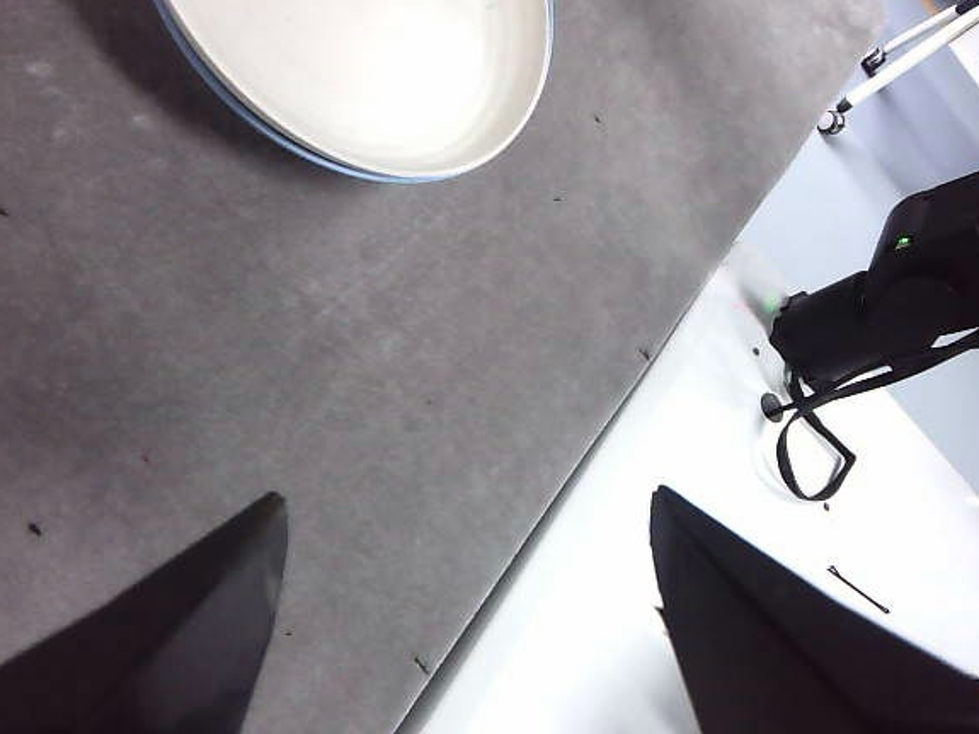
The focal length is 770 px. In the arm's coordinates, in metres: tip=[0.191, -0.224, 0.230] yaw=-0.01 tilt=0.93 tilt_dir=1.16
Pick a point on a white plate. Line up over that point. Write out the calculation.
White plate: pixel (356, 17)
Going straight down, the gripper lands at: (216, 636)
Error right in the picture ≈ 0.021 m
Error up in the picture ≈ 0.294 m
Picture right, in the arm's axes = (cos(yaw), sin(yaw)) = (cos(-0.01), sin(-0.01)) = (1.000, -0.010)
Picture up, in the arm's axes = (-sin(yaw), cos(yaw)) = (0.010, 1.000)
Move = error right × picture right + error up × picture up = 0.021 × (1.000, -0.010) + 0.294 × (0.010, 1.000) = (0.024, 0.294) m
Target = tip + move = (0.191, -0.224) + (0.024, 0.294) = (0.215, 0.070) m
Length of the move = √(0.024² + 0.294²) = 0.295 m
Lined up before the move (within 0.02 m)? 0.295 ≥ 0.02, so no
